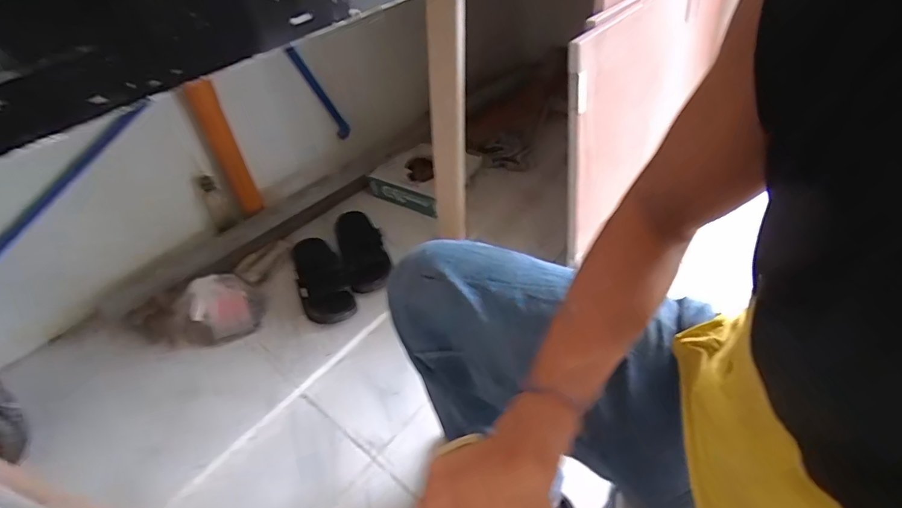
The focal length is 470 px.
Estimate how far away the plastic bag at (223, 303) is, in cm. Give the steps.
Endpoints: (187, 310), (262, 310)
Physical size ≈ 15.2 cm
Size in pixels = 262 − 187 = 75 px
Depth = focal length × physical size / size in pixels = 470 × 15.2 / 75 = 95.3 cm
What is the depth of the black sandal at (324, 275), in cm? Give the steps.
Endpoints: (305, 238), (336, 323)
Physical size ≈ 19.8 cm
Size in pixels = √((336 − 305)² + (323 − 238)²) = 90 px
Depth = focal length × physical size / size in pixels = 470 × 19.8 / 90 = 103.4 cm
